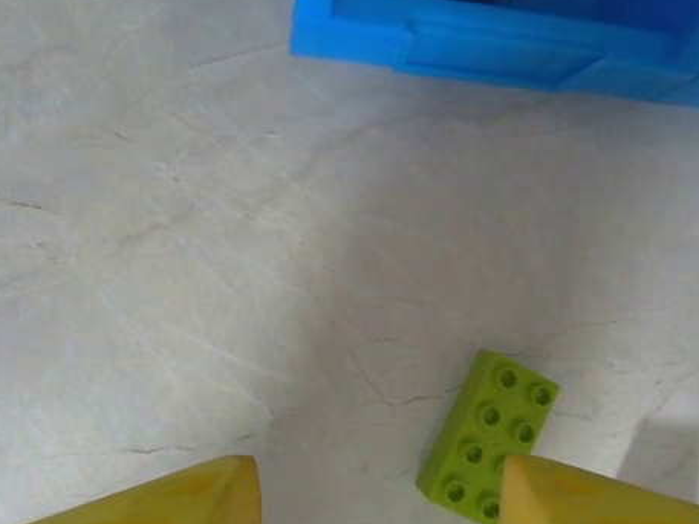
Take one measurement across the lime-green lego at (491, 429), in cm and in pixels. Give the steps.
Physical size ≈ 6.2 cm
Opposite edges: (453, 511), (521, 365)
Size in the image = √((521 - 453)² + (511 - 365)²) = 161 px
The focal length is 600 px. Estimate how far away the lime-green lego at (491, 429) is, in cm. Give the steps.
Depth = focal length · physical size / size in the image = 600 · 6.2 / 161 = 23.1 cm
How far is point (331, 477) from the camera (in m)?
0.24
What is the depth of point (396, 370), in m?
0.25
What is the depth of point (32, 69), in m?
0.23
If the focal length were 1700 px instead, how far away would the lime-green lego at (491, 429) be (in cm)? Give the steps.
Depth = focal length · physical size / size in the image = 1700 · 6.2 / 161 = 65.5 cm
